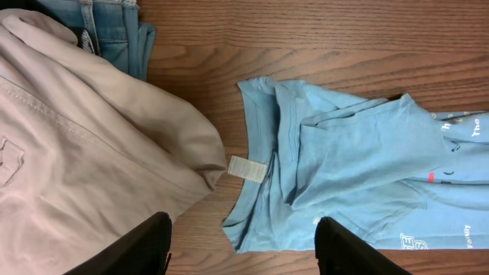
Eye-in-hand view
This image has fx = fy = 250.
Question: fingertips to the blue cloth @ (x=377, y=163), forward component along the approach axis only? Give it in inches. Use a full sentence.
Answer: The remaining forward travel before the fingers are even with the blue cloth @ (x=377, y=163) is 8.2 inches.

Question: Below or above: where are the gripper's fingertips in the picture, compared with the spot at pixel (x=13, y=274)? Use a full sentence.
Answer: In the picture, the gripper's fingertips are above the spot at pixel (x=13, y=274).

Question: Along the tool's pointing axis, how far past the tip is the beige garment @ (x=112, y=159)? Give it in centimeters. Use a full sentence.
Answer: Only counting the approach direction, the beige garment @ (x=112, y=159) is forward of the fingertip plane by 12.5 centimeters.

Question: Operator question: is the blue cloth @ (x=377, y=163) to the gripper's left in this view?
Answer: no

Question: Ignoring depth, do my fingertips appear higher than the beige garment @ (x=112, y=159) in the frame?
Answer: No.

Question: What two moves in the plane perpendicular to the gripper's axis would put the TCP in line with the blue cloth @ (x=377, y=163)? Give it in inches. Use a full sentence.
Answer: To line the gripper up with the blue cloth @ (x=377, y=163) in its own frame, it should move 6.9 inches to the right and 4.0 inches down.

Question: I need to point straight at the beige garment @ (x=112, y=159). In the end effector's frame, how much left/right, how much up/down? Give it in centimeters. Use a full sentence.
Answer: To center the beige garment @ (x=112, y=159) on the tool axis, the gripper moves 12.2 centimeters to the left and 4.6 centimeters down.

